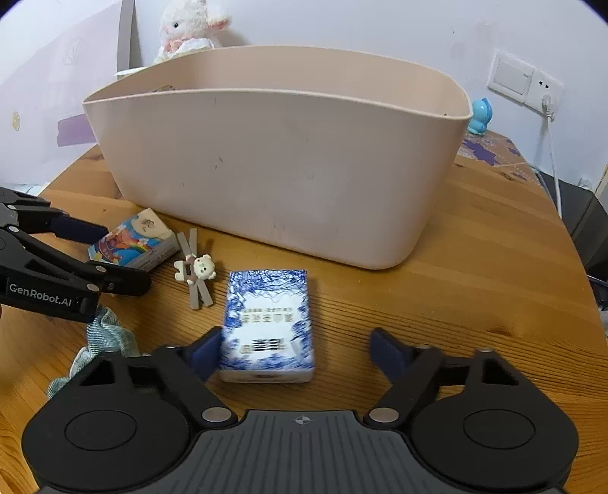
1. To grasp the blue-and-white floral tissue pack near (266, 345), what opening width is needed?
1.8 in
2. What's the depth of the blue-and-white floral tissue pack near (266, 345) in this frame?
5.4 in
